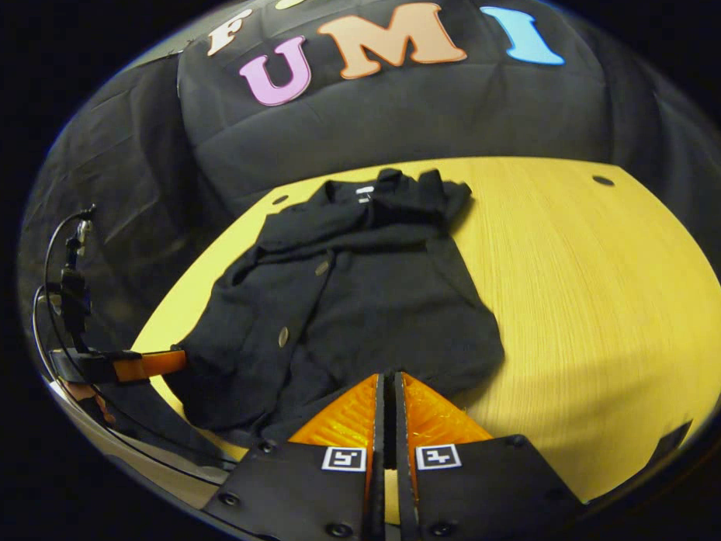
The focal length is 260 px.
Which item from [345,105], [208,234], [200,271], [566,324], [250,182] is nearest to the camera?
[566,324]

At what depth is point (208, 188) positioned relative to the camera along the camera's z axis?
989 millimetres

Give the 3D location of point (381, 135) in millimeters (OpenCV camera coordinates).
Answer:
(51, -453, 656)

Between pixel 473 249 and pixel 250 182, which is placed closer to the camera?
pixel 473 249

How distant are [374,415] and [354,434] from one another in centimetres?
1.6

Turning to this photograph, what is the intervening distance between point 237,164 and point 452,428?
1098mm

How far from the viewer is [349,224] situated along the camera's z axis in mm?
347

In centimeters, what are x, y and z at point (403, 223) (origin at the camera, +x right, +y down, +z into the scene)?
(5.6, -7.3, 33.6)

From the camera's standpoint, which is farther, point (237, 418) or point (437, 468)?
point (237, 418)

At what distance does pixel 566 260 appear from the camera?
0.239m

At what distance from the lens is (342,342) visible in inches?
9.31

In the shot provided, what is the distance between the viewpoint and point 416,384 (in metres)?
0.119

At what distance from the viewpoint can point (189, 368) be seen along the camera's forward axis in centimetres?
23.3

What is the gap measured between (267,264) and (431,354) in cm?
28.1

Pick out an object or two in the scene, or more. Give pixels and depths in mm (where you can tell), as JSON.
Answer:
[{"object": "garment", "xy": [358, 301], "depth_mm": 267}, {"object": "cable", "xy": [47, 256]}]

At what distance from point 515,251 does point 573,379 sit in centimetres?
19.0

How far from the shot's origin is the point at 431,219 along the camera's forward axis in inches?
12.73

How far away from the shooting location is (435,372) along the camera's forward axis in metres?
0.184
